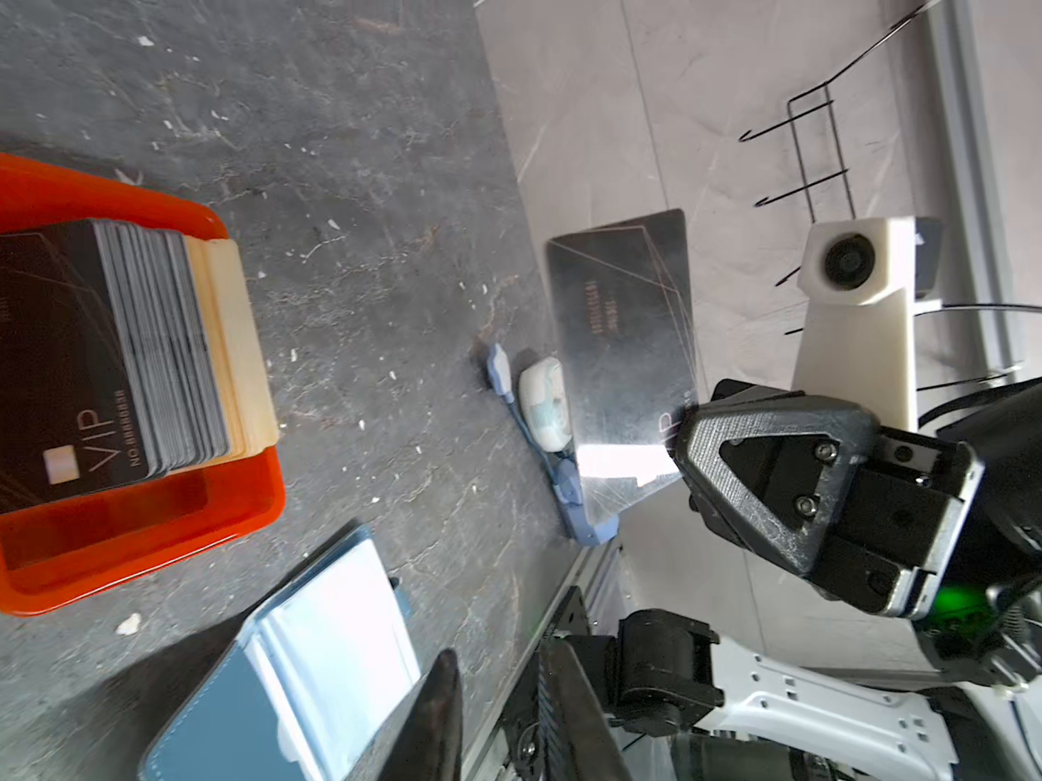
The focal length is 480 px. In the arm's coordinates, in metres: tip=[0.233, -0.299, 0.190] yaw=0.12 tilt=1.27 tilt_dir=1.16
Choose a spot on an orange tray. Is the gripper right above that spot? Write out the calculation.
Orange tray: at (52, 554)
Going straight down, the gripper lands at: (82, 685)
Error right in the image ≈ -0.027 m
Error up in the image ≈ 0.037 m
Image right, in the arm's axes = (cos(yaw), sin(yaw)) = (cos(0.12), sin(0.12)) = (0.993, 0.120)
Image up, in the arm's axes = (-sin(yaw), cos(yaw)) = (-0.120, 0.993)
Move = error right * image right + error up * image up = -0.027 * (0.993, 0.120) + 0.037 * (-0.120, 0.993) = (-0.031, 0.034) m
Goal = tip + move = (0.233, -0.299) + (-0.031, 0.034) = (0.202, -0.265) m
Length of the move = sqrt((-0.031)^2 + 0.034^2) = 0.046 m
Lined up (within 0.02 m)? 0.046 >= 0.02, so no
